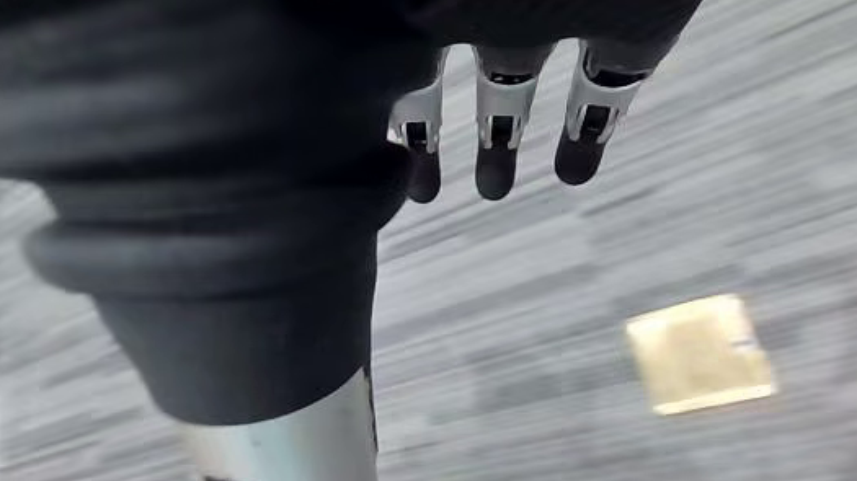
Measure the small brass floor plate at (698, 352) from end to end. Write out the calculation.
Actual size ≈ 11.3 cm
Opposite edges: (685, 303), (713, 407)
Size in pixels = √((713 − 685)² + (407 − 303)²) = 108 px
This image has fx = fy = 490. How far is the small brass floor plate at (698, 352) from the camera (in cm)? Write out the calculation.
Distance = focal length × actual size ÷ size in pixels = 490 × 11.3 ÷ 108 = 51.3 cm
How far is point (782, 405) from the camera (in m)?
0.481
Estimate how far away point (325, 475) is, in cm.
6.8
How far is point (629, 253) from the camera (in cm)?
58.5
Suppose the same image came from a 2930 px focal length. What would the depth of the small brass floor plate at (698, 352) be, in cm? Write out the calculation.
Distance = focal length × actual size ÷ size in pixels = 2930 × 11.3 ÷ 108 = 306.6 cm
